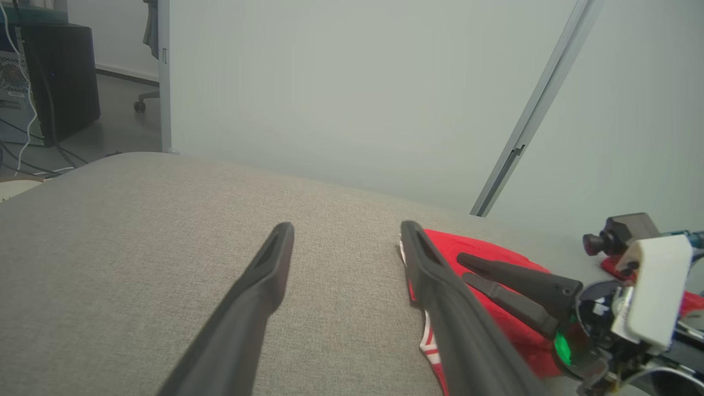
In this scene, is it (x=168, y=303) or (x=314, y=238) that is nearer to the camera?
(x=168, y=303)

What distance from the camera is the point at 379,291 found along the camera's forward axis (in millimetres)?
290

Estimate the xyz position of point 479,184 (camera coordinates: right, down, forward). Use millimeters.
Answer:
(416, -87, 874)

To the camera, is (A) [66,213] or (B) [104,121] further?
(B) [104,121]

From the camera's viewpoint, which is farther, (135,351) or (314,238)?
(314,238)

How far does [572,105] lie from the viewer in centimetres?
75.3

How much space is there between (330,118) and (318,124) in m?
0.039

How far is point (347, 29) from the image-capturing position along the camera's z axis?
0.662 m

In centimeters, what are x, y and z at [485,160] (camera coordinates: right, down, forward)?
(41.6, -15.9, 83.5)

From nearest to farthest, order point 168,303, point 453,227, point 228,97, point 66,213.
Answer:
1. point 168,303
2. point 66,213
3. point 453,227
4. point 228,97

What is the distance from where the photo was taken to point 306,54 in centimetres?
68.9

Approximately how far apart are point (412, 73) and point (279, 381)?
29.42 inches

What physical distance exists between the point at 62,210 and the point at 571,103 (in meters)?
1.108

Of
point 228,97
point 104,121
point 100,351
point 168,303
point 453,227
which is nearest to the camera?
point 100,351

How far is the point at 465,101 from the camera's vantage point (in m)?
0.751

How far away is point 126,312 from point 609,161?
1212mm

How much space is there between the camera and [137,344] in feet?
0.624

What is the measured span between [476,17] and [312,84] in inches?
17.50

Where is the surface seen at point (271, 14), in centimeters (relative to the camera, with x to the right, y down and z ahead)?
(-19.7, -48.2, 64.2)

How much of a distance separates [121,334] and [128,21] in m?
2.960

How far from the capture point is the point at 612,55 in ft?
2.248

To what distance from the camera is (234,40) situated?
671mm

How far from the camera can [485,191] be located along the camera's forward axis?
0.890 m
